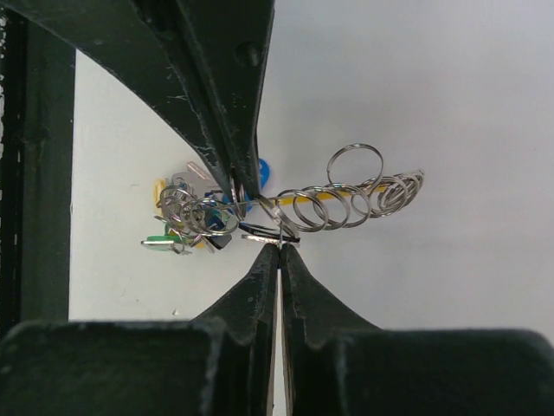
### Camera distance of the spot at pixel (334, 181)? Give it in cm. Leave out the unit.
30.4

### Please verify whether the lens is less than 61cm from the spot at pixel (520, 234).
Yes

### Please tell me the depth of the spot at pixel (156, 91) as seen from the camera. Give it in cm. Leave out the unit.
10.1

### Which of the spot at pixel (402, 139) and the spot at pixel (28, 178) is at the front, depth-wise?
spot at pixel (28, 178)

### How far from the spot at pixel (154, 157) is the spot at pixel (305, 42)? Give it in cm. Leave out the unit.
15.0

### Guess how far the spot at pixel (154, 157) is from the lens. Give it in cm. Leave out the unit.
26.7

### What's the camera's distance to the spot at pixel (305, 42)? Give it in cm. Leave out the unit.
29.8

